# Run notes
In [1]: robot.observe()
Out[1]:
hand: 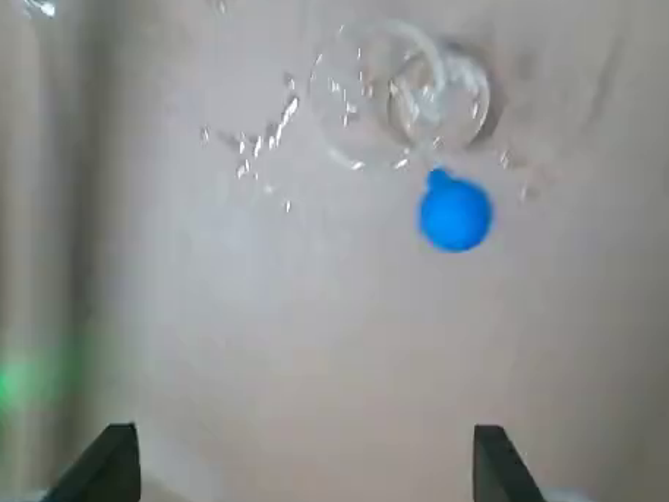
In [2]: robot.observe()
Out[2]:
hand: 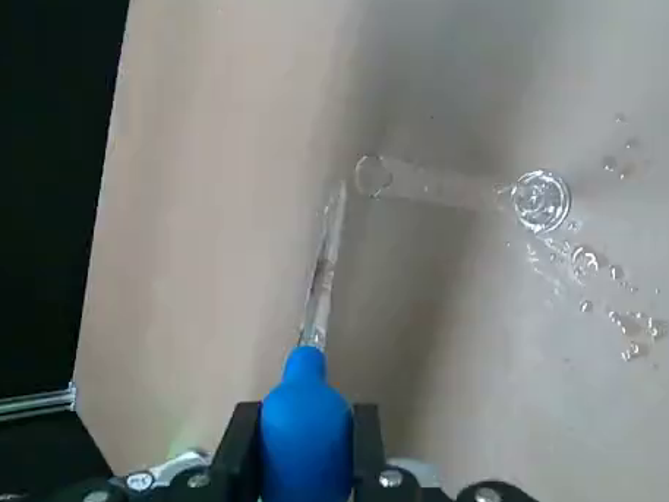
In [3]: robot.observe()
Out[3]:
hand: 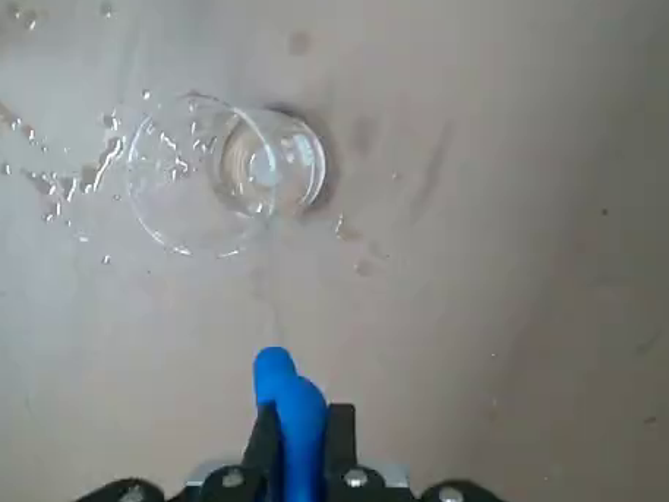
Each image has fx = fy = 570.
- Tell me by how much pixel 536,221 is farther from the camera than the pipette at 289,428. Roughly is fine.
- 10 inches.
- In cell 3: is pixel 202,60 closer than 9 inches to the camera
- No.
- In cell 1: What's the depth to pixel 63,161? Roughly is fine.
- 27 inches.
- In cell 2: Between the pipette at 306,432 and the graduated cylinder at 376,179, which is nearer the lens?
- The pipette.
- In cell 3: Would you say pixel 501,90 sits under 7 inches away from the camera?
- No.
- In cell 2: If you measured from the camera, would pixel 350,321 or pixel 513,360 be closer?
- Pixel 513,360.
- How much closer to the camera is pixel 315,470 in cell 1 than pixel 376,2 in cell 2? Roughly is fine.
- 5 inches.
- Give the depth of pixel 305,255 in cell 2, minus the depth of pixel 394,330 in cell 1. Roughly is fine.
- 12 inches.
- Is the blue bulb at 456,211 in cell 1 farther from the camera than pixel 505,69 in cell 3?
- No.
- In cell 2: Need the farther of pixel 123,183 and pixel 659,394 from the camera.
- Pixel 123,183.
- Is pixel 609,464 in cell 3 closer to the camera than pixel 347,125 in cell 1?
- Yes.
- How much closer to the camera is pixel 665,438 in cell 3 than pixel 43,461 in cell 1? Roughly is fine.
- 16 inches.
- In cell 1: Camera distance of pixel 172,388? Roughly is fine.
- 26 inches.
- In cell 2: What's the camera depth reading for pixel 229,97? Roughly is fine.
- 38 inches.
